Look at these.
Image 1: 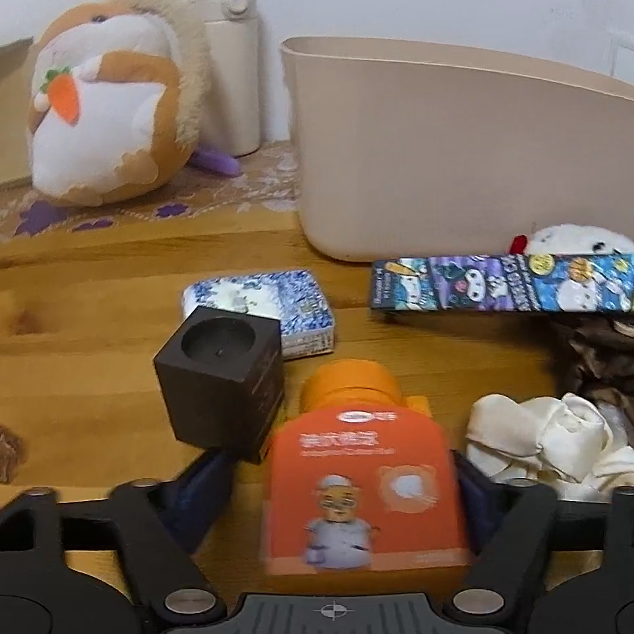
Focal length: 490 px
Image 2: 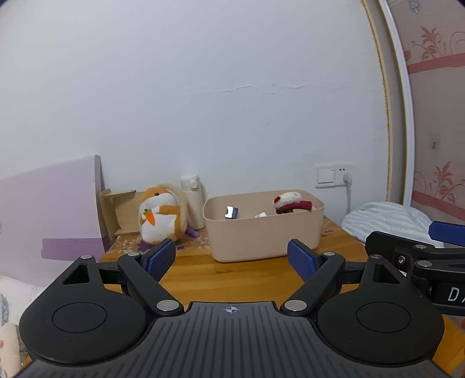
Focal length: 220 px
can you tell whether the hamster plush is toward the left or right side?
left
